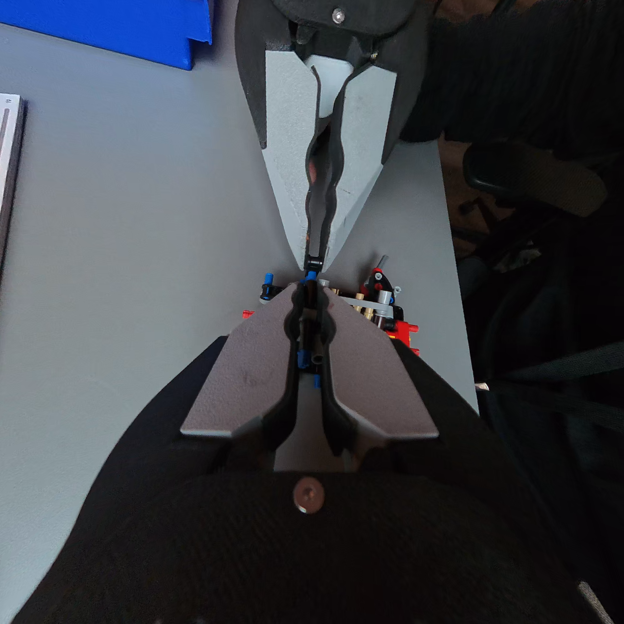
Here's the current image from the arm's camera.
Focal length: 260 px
The distance from the camera to pixel [318, 465] is 0.155 m.
In camera coordinates, pixel [552, 32] has a depth of 0.223 m.
Along the camera's viewing axis, pixel [391, 340] is 0.094 m out.
